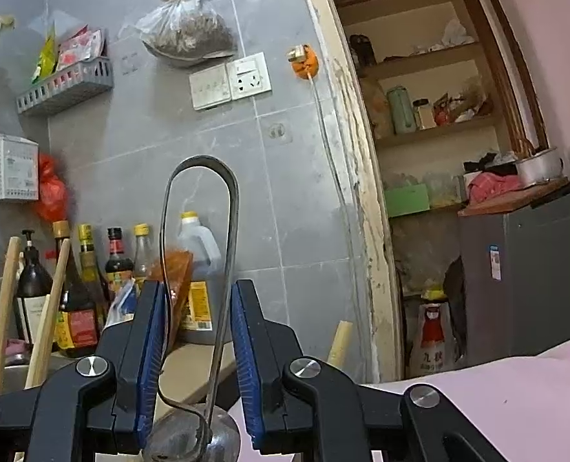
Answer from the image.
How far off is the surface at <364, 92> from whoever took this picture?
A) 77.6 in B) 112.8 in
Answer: A) 77.6 in
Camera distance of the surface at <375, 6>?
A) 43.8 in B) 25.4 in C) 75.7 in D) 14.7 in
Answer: C) 75.7 in
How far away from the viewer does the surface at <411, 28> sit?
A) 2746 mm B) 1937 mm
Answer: B) 1937 mm
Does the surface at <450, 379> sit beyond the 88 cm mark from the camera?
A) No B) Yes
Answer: A) No
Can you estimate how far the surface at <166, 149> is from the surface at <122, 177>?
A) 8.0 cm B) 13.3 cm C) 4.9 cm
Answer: B) 13.3 cm
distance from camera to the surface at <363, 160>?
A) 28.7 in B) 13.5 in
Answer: A) 28.7 in
